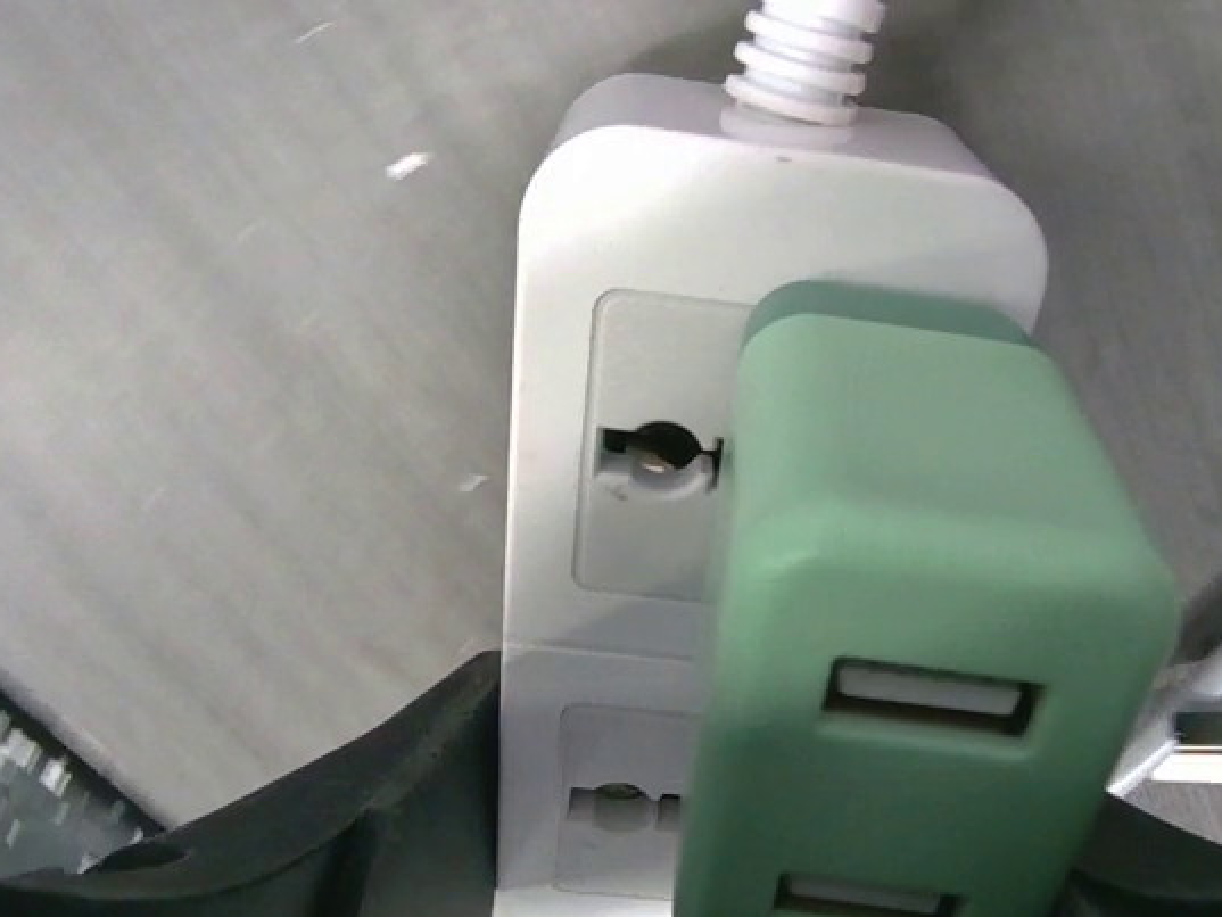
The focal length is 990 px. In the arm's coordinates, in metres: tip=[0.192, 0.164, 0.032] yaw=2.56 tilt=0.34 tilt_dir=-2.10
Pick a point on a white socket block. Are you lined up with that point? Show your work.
White socket block: at (702, 203)
Spot straight below the gripper: (687, 677)
Gap right in the image ≈ 0.003 m
Gap up in the image ≈ 0.075 m
Image right, in the arm's axes = (cos(yaw), sin(yaw)) = (cos(2.56), sin(2.56)) = (-0.836, 0.549)
Image up, in the arm's axes = (-sin(yaw), cos(yaw)) = (-0.549, -0.836)
Move = gap right × image right + gap up × image up = 0.003 × (-0.836, 0.549) + 0.075 × (-0.549, -0.836) = (-0.044, -0.061) m
New position = tip + move = (0.192, 0.164) + (-0.044, -0.061) = (0.148, 0.103) m
Distance to move = √((-0.044)² + (-0.061)²) = 0.075 m
Lined up (within 0.02 m)? 0.075 ≥ 0.02, so no
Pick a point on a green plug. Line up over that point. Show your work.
Green plug: at (950, 604)
Spot straight below the gripper: (687, 677)
Gap right in the image ≈ 0.019 m
Gap up in the image ≈ 0.058 m
Image right, in the arm's axes = (cos(yaw), sin(yaw)) = (cos(2.56), sin(2.56)) = (-0.836, 0.549)
Image up, in the arm's axes = (-sin(yaw), cos(yaw)) = (-0.549, -0.836)
Move = gap right × image right + gap up × image up = 0.019 × (-0.836, 0.549) + 0.058 × (-0.549, -0.836) = (-0.048, -0.038) m
New position = tip + move = (0.192, 0.164) + (-0.048, -0.038) = (0.144, 0.126) m
Distance to move = √((-0.048)² + (-0.038)²) = 0.061 m
Lined up already (within 0.02 m)? 0.061 ≥ 0.02, so no
